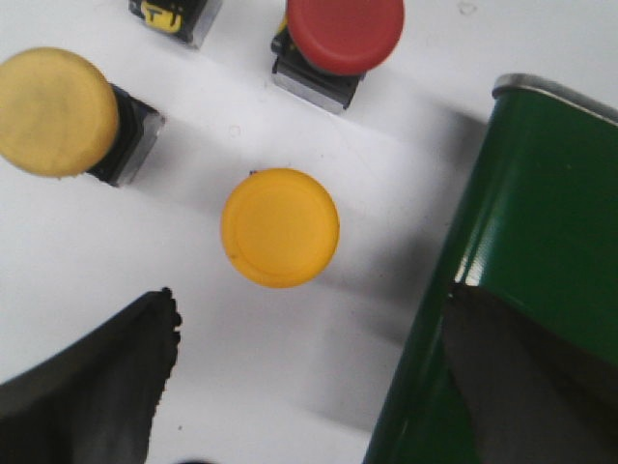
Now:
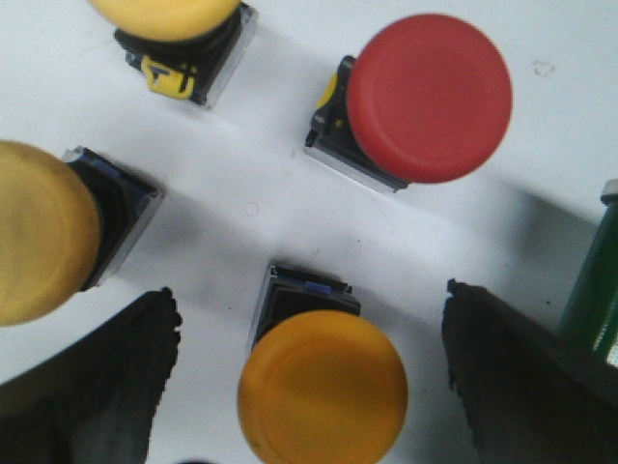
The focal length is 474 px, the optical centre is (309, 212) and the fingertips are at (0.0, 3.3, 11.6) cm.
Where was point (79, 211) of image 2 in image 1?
[104, 93]
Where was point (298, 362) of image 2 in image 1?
[261, 200]
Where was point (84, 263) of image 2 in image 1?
[109, 131]
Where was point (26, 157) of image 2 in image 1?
[67, 56]
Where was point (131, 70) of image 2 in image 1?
[133, 18]
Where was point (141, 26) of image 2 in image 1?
out of view
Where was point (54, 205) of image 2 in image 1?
[87, 89]
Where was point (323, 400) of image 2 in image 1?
[279, 225]
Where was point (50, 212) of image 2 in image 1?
[85, 93]
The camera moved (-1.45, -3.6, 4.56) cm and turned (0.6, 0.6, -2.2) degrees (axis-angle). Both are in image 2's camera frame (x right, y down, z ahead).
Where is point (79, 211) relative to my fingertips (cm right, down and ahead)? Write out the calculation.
Match in image 1: (104, 93)
Lens distortion: small
Corrected for the turn = (104, 93) rotated by (-0.6, -0.6, 2.2) degrees = (103, 90)
Disparity in y = 90 - 211 = -121 px
Pixels from centre = 90 - 212 = -122 px
Depth = (focal length * move down - pixels from centre * move ahead) / disparity = (474 * (-3.6) - (-122) * 4.56) / (-121) = (-1706.4 - (-556.32)) / (-121) = -1150.08 / (-121) = 9.5 cm
Right of the camera = (x - centre x) * depth / focal length = (79 - 309) * 9.5 / 474 = -4.6 cm
Down from the camera = (y - centre y) * depth / focal length = (211 - 212) * 9.5 / 474 = 0.0 cm
Offset = (right, down, depth) - fingertips = (-4.6, 0.0, 9.5) - (0.0, 3.3, 11.6) = (-4.6, -3.3, -2.1) cm
Between the fingers? no
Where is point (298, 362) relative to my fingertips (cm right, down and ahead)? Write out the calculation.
Match in image 1: (261, 200)
Lens distortion: small
Corrected for the turn = (261, 200) rotated by (-0.6, -0.6, 2.2) degrees = (256, 203)
Disparity in y = 203 - 362 = -159 px
Pixels from centre = 203 - 212 = -9 px
Depth = (focal length * move down - pixels from centre * move ahead) / disparity = (474 * (-3.6) - (-9) * 4.56) / (-159) = (-1706.4 - (-41.04)) / (-159) = -1665.36 / (-159) = 10.5 cm
Right of the camera = (x - centre x) * depth / focal length = (298 - 309) * 10.5 / 474 = -0.2 cm
Down from the camera = (y - centre y) * depth / focal length = (362 - 212) * 10.5 / 474 = 3.3 cm
Offset = (right, down, depth) - fingertips = (-0.2, 3.3, 10.5) - (0.0, 3.3, 11.6) = (-0.2, 0.0, -1.1) cm
Between the fingers? yes
